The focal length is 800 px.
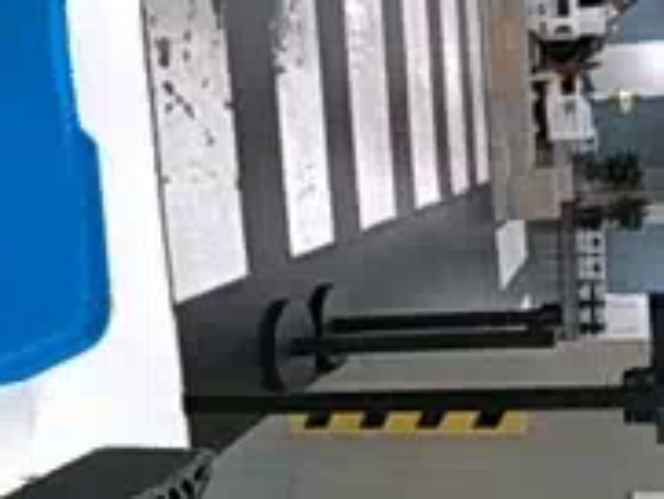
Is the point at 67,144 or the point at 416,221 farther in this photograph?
the point at 416,221

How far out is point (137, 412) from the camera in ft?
2.158

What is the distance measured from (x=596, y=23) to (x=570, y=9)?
2.959 feet

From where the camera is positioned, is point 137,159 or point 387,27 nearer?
point 137,159

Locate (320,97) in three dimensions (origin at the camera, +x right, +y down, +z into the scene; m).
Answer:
(-0.033, -0.587, 3.112)

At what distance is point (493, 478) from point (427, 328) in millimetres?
582

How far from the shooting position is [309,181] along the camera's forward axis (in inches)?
117.62

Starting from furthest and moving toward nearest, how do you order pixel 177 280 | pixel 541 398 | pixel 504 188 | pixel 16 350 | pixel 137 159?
pixel 504 188, pixel 177 280, pixel 541 398, pixel 137 159, pixel 16 350

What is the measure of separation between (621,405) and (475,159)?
4.535 m

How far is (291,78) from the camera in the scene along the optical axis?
2.849 m

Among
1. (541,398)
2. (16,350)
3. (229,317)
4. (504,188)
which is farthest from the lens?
(504,188)

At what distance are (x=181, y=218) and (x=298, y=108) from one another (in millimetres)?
880

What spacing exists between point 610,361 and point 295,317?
3.680ft

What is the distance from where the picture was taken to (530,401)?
1.660 meters

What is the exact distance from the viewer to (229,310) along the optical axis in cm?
240.9

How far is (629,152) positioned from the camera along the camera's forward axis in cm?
1274.7

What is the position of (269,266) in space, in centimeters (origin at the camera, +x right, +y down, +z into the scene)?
(-18.7, 5.1, 267.1)

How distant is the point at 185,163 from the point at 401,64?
7.351ft

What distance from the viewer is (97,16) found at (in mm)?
619

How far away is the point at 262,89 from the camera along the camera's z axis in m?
2.645

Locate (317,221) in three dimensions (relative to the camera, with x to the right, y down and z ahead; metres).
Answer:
(-0.043, -0.105, 3.053)

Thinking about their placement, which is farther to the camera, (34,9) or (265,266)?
(265,266)

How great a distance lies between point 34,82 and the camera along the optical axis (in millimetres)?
474
